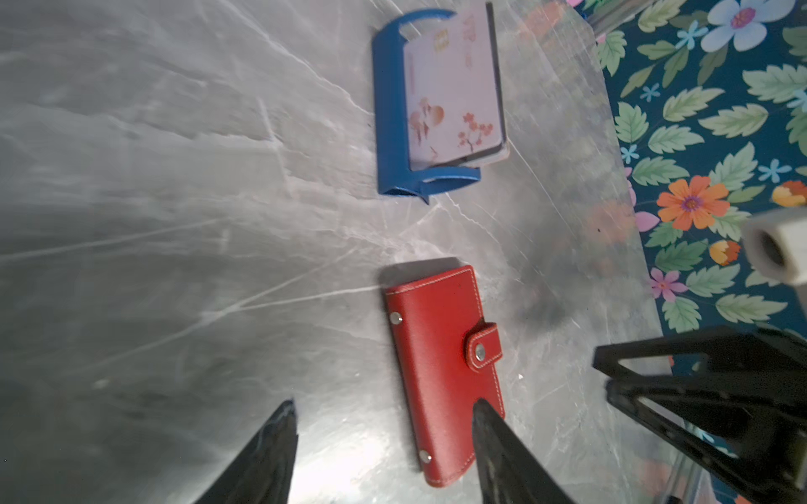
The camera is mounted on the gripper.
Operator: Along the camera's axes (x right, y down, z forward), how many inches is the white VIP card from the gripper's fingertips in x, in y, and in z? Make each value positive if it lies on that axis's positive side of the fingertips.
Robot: [1.3, -6.3, 2.9]
